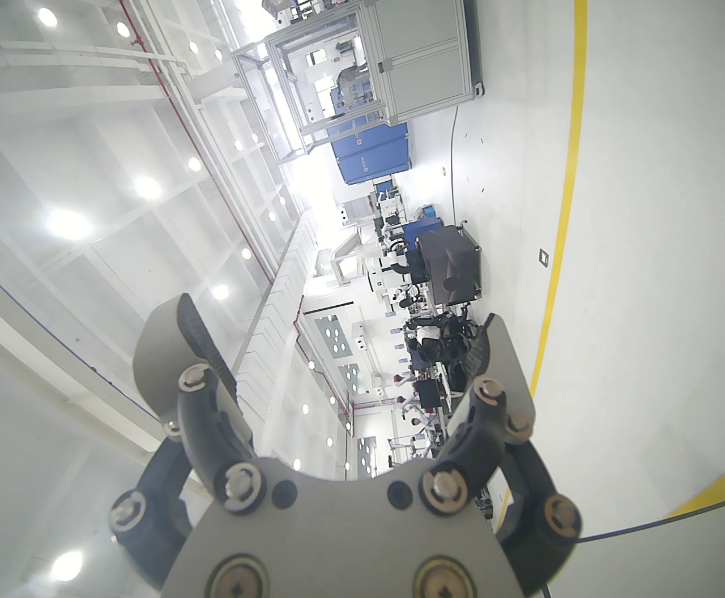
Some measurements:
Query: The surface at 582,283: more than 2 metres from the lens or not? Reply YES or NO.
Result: NO.
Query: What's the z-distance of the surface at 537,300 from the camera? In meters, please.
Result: 1.92 metres.
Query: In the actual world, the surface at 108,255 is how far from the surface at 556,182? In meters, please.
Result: 4.49 metres.
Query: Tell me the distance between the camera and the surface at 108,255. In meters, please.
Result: 3.22 metres.
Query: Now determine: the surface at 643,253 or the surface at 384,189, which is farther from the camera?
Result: The surface at 384,189.
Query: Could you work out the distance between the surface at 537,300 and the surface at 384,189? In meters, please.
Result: 6.15 metres.
